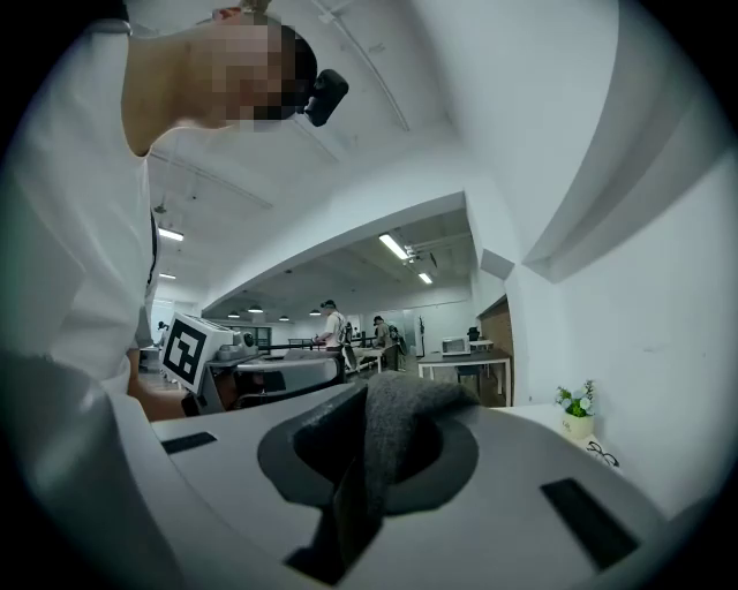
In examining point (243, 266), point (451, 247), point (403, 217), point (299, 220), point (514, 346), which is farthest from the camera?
point (451, 247)

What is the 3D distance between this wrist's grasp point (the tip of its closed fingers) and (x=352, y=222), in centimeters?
176.1

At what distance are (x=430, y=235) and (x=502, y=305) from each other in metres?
2.172

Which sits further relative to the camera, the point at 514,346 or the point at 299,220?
the point at 299,220

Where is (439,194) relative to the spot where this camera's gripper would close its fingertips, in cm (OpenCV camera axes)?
(56.3, -89.7, 112.8)

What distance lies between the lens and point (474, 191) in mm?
1000

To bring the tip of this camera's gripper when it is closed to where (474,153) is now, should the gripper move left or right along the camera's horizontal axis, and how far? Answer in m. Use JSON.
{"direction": "right", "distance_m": 0.737}

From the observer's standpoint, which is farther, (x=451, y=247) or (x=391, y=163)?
(x=451, y=247)

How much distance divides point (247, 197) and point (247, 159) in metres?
0.717

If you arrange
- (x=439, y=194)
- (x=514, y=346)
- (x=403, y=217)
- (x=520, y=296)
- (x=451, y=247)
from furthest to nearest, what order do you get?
1. (x=451, y=247)
2. (x=403, y=217)
3. (x=439, y=194)
4. (x=514, y=346)
5. (x=520, y=296)

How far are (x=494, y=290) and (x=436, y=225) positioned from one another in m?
1.970

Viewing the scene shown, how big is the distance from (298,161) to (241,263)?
2241 mm

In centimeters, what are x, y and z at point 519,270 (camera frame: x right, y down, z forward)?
(83.7, -15.9, 80.4)

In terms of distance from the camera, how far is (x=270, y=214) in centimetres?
266.4

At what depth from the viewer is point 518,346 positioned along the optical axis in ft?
3.095

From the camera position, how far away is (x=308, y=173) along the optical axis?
7.125 feet

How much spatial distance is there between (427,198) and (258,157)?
7.584ft

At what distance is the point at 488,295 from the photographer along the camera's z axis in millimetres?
2239

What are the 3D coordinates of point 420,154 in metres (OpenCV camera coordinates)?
(0.474, -1.385, 1.371)

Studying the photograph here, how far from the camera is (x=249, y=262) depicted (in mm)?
2816

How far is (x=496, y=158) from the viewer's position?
0.627 meters

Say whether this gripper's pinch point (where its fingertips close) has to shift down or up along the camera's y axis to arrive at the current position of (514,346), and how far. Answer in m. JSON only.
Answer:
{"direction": "down", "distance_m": 0.296}

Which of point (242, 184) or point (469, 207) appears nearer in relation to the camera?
point (469, 207)

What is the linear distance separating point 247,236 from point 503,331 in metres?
4.924

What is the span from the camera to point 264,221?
8.979 feet

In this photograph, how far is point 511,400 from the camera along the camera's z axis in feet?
5.592

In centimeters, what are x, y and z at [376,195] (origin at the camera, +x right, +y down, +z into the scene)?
(5.2, -100.9, 155.9)
